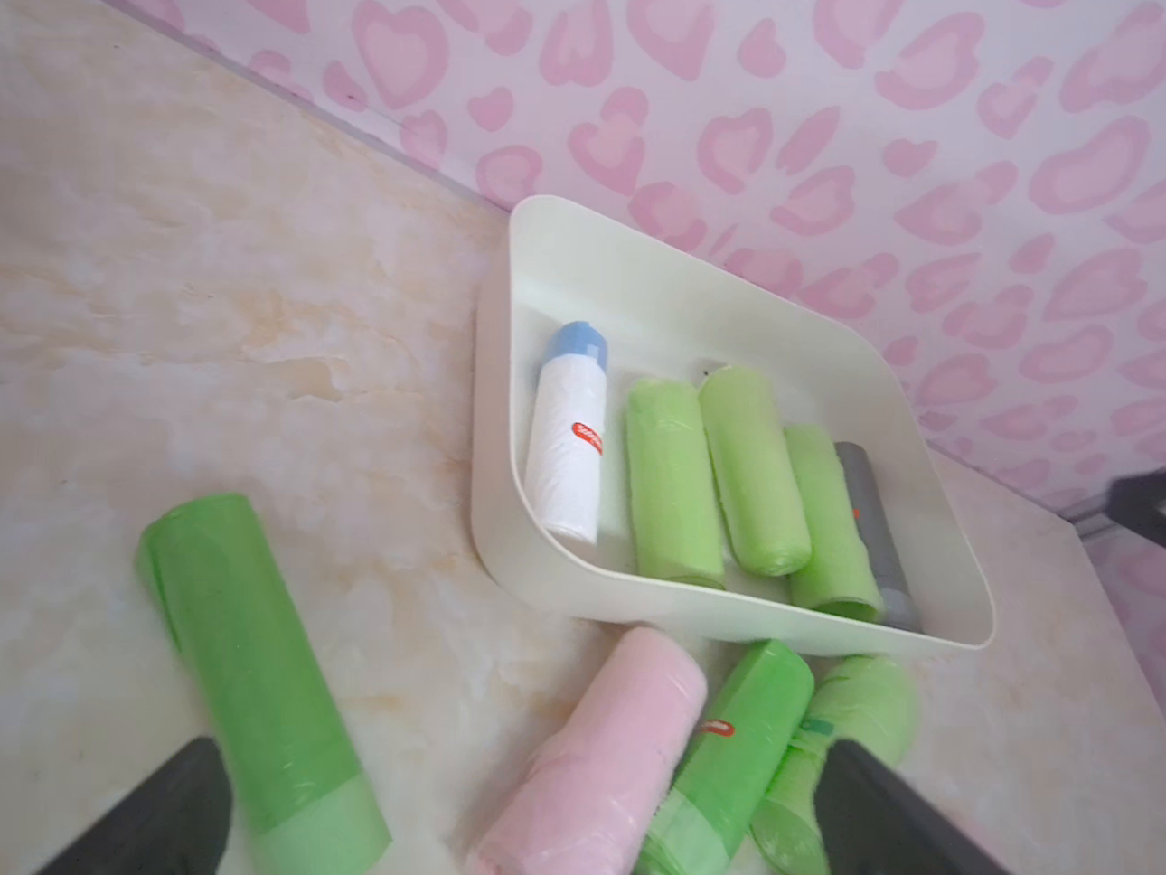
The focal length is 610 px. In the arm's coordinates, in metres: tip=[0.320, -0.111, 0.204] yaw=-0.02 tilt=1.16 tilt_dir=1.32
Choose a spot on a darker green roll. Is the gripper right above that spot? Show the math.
Darker green roll: at (256, 684)
Spot straight below the gripper: (311, 847)
Error right in the picture: about -0.030 m
Error up in the picture: about 0.047 m
Picture right, in the arm's axes = (cos(yaw), sin(yaw)) = (cos(-0.02), sin(-0.02)) = (1.000, -0.020)
Picture up, in the arm's axes = (-sin(yaw), cos(yaw)) = (0.020, 1.000)
Move = error right * picture right + error up * picture up = -0.030 * (1.000, -0.020) + 0.047 * (0.020, 1.000) = (-0.029, 0.048) m
Goal = tip + move = (0.320, -0.111) + (-0.029, 0.048) = (0.291, -0.063) m
Distance to move = sqrt((-0.029)^2 + 0.048^2) = 0.056 m
Lined up (within 0.02 m)? 0.056 >= 0.02, so no
